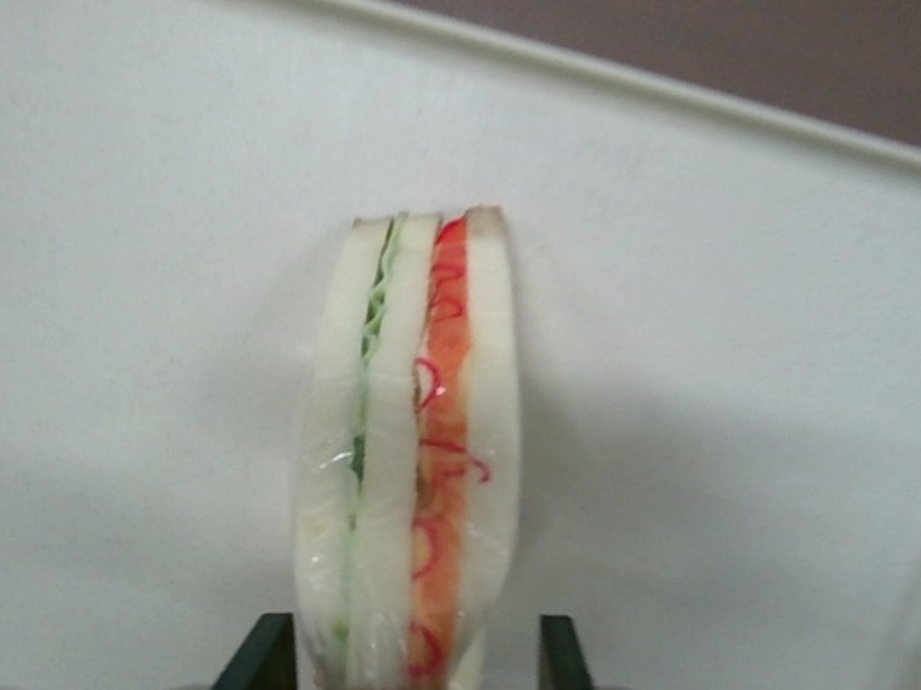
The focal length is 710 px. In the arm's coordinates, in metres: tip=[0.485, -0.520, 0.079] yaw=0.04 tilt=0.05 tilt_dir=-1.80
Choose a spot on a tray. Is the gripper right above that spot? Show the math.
Tray: at (759, 335)
Going straight down, the gripper lands at: (420, 645)
Error right in the picture ≈ 0.104 m
Error up in the picture ≈ 0.063 m
Picture right, in the arm's axes = (cos(yaw), sin(yaw)) = (cos(0.04), sin(0.04)) = (0.999, 0.040)
Picture up, in the arm's axes = (-sin(yaw), cos(yaw)) = (-0.040, 0.999)
Move = error right × picture right + error up × picture up = 0.104 × (0.999, 0.040) + 0.063 × (-0.040, 0.999) = (0.101, 0.067) m
New position = tip + move = (0.485, -0.520) + (0.101, 0.067) = (0.586, -0.453) m
Length of the move = √(0.101² + 0.067²) = 0.121 m
Lined up (within 0.02 m)? 0.121 ≥ 0.02, so no
